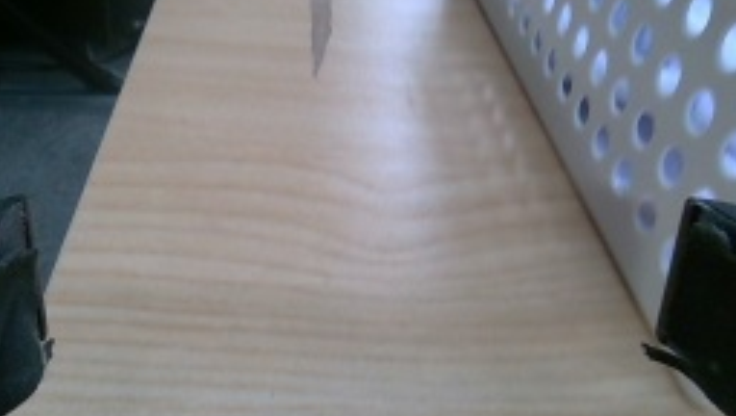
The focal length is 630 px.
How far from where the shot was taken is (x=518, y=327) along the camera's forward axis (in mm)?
160

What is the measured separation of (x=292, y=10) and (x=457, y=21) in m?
0.071

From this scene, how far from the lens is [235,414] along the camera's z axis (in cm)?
13.2

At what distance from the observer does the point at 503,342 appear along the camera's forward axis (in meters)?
0.156

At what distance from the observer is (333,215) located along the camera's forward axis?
0.180 metres

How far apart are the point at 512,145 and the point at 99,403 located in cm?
14.9

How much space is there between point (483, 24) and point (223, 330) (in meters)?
0.188

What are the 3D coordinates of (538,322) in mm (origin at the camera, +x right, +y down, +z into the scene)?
(42, 28, 162)

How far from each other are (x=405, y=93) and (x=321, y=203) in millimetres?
68

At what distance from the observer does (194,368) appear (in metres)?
0.138

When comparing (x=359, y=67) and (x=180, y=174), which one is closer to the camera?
(x=180, y=174)

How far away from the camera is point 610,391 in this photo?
0.493 feet

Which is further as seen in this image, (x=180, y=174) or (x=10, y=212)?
(x=180, y=174)

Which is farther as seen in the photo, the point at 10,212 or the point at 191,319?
the point at 191,319

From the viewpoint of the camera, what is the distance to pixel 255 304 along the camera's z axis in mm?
154

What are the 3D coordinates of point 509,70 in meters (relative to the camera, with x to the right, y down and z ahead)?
(0.053, -0.053, 0.251)

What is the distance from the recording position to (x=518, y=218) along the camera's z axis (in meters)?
0.189

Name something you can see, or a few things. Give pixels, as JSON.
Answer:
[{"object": "perforated side wall", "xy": [688, 65]}]
